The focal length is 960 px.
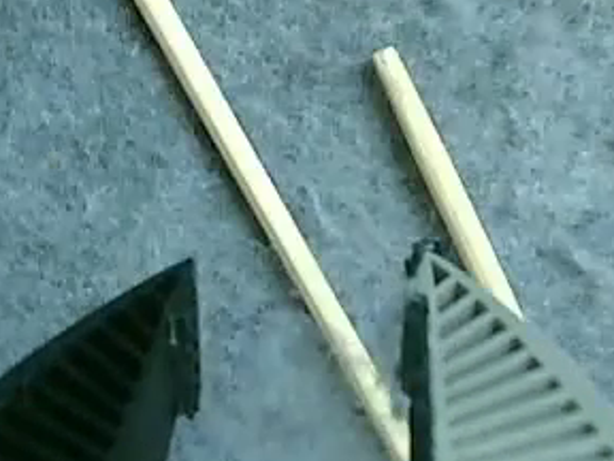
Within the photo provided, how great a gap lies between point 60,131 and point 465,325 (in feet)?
0.290

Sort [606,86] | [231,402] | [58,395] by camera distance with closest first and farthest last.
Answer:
[58,395] < [606,86] < [231,402]

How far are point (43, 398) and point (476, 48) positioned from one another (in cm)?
9.9

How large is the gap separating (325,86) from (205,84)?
0.021 m

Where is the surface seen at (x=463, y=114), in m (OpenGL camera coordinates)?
(0.028, 0.021, -0.170)

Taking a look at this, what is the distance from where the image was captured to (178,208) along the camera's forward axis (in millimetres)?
174

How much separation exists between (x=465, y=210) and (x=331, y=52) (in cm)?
3.7

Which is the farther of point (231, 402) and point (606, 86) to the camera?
point (231, 402)

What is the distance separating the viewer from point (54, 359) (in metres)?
0.110

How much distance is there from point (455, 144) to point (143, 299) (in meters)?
0.071

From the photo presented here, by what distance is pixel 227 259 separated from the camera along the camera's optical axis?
0.589ft

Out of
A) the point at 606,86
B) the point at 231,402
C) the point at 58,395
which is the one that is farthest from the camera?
the point at 231,402

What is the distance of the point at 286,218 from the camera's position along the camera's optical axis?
6.89 inches

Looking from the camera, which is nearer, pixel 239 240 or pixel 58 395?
pixel 58 395

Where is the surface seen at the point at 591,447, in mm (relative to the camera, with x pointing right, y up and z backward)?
(27, -20, -96)

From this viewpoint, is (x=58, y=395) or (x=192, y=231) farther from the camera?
(x=192, y=231)

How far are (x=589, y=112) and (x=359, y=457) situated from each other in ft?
0.255

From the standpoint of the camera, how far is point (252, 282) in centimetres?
18.1

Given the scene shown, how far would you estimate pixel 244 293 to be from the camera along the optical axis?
0.595 feet

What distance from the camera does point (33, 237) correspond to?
17.6cm

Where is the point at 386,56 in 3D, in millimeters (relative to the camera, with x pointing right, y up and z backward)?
(14, 30, -166)

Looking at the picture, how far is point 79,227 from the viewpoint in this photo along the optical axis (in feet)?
0.574

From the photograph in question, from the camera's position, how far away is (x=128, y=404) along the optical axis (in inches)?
4.14
